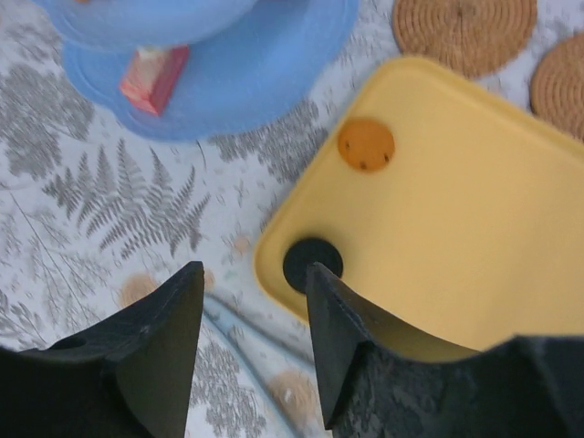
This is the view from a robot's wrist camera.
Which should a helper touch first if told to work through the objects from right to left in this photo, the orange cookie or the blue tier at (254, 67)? the orange cookie
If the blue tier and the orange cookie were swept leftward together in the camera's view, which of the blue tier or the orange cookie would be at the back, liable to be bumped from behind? the orange cookie
